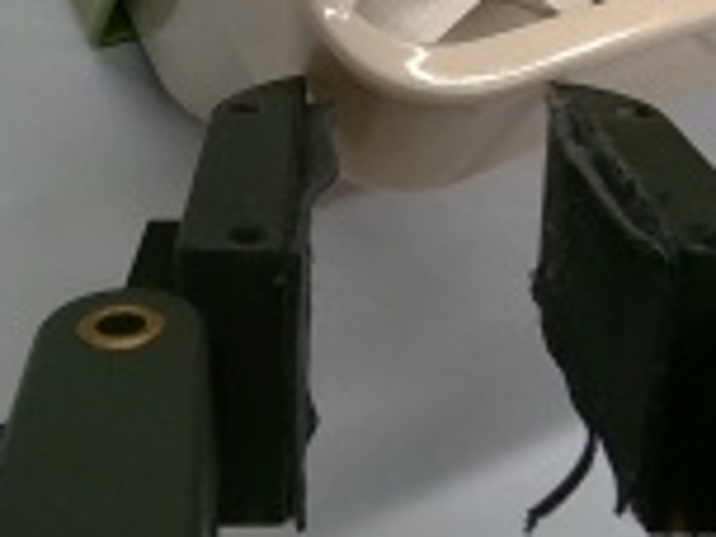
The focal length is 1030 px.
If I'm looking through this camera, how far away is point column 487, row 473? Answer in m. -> Somewhere near 0.144 metres.
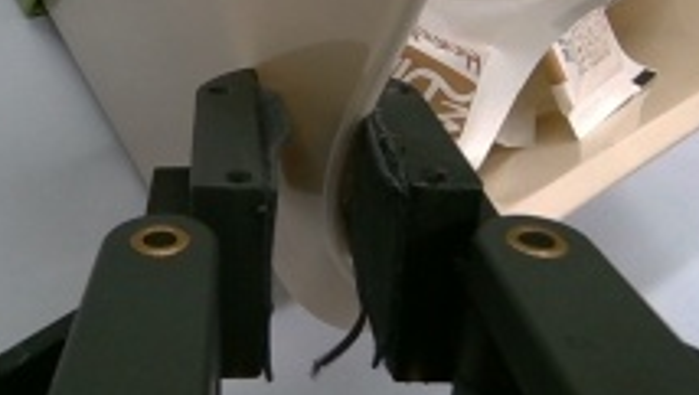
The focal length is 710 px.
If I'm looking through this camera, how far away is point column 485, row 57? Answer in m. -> Somewhere near 0.135 metres.
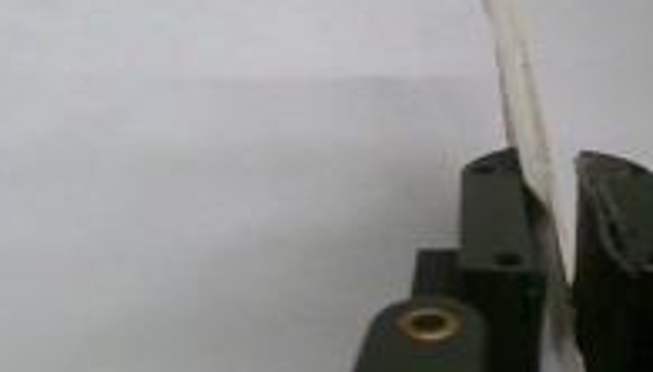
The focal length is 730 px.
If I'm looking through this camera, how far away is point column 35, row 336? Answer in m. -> Somewhere near 0.132 metres.
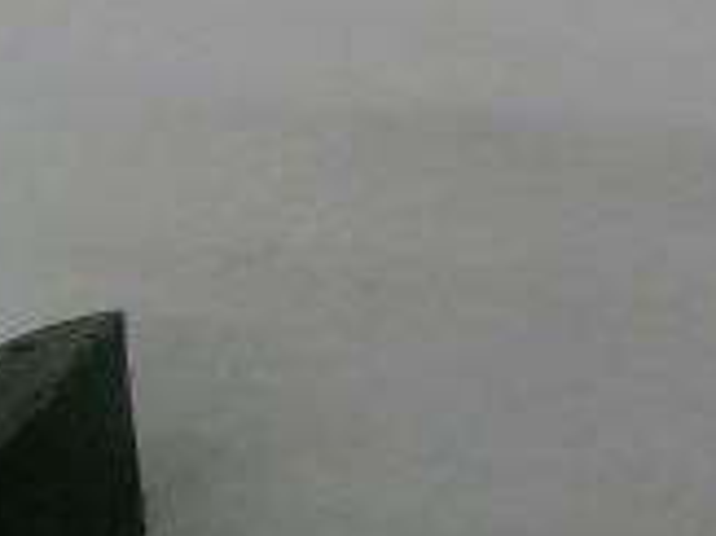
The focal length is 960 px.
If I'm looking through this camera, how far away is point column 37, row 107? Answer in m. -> Somewhere near 0.109 metres.
